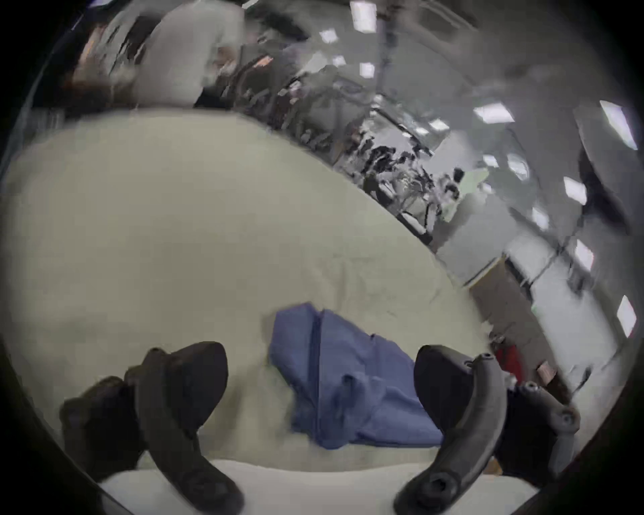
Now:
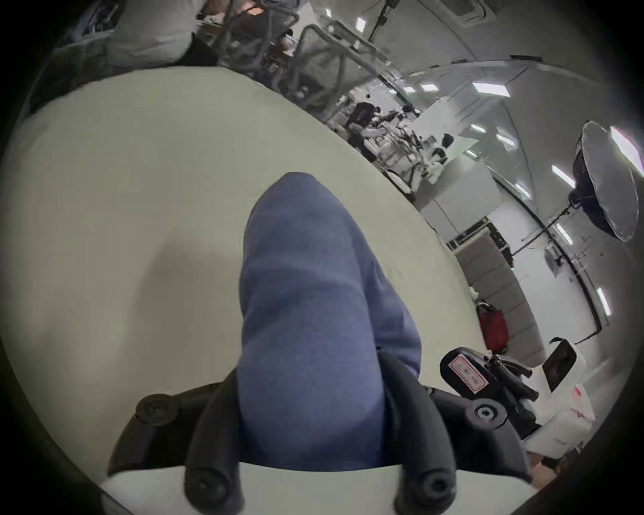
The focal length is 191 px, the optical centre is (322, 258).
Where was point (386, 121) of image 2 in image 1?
[399, 163]
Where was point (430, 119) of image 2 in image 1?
[442, 156]
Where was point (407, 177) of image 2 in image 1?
[422, 218]
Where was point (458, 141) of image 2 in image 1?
[470, 175]
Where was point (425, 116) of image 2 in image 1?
[437, 155]
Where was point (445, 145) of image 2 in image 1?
[456, 180]
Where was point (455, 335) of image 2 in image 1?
hidden
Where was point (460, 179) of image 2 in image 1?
[474, 214]
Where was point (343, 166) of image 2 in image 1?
[328, 192]
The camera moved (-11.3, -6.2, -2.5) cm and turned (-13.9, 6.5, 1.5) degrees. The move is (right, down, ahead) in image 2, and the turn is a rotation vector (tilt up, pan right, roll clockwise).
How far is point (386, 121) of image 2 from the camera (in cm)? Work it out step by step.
Same point in image 1: (399, 163)
Lens distortion: too large to triangulate
Depth by eye ~ 285.7 cm
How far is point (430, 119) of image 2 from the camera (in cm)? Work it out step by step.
Same point in image 1: (442, 156)
Lens distortion: too large to triangulate
Depth by eye ~ 399.7 cm
